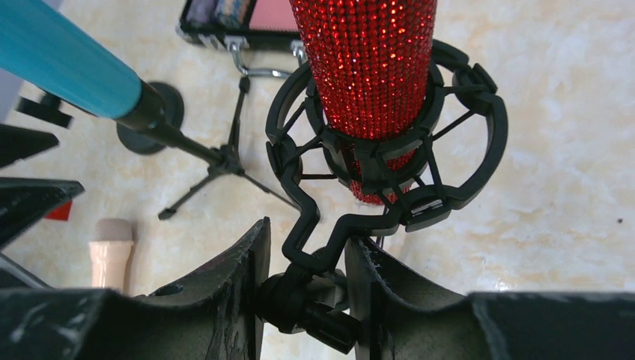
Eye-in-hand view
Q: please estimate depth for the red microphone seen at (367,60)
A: The camera is 0.09 m from the red microphone seen at (367,60).
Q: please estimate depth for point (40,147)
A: The camera is 0.30 m from point (40,147).
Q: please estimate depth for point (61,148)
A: The camera is 0.52 m from point (61,148).
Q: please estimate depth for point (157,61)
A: The camera is 0.49 m from point (157,61).
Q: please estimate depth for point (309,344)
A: The camera is 0.34 m from point (309,344).
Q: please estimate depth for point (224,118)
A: The camera is 0.43 m from point (224,118).
